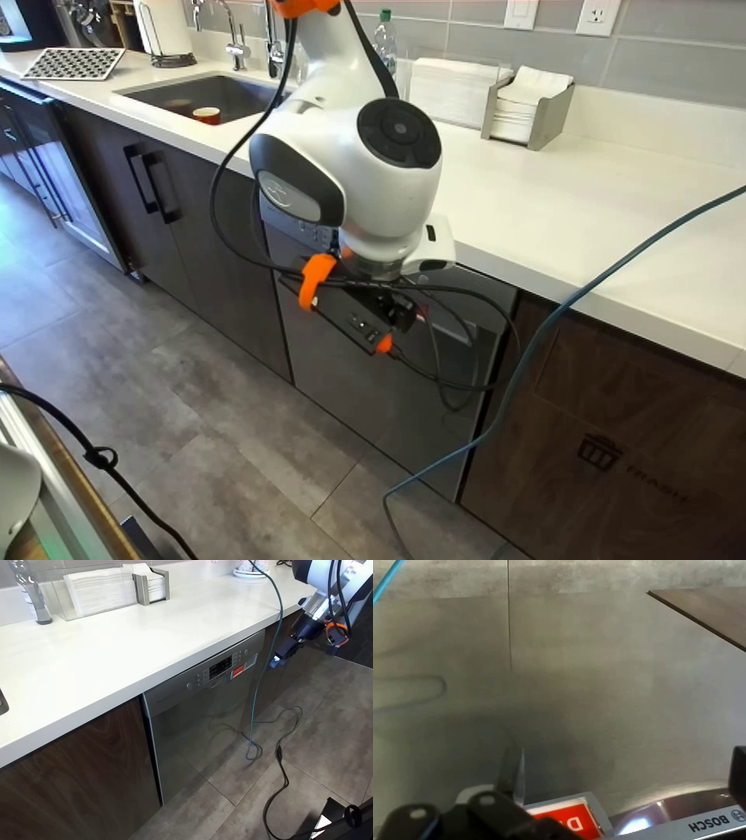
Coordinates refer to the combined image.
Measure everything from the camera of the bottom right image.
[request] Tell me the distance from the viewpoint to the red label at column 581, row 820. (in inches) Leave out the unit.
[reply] 11.8
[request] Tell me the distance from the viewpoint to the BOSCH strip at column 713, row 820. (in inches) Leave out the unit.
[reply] 11.7
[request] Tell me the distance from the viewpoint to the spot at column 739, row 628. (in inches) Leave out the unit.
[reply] 25.9
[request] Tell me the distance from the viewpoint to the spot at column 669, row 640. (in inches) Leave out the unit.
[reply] 23.7
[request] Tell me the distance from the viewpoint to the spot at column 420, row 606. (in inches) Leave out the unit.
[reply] 27.6
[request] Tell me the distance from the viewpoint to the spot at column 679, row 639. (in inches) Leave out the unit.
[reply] 23.9
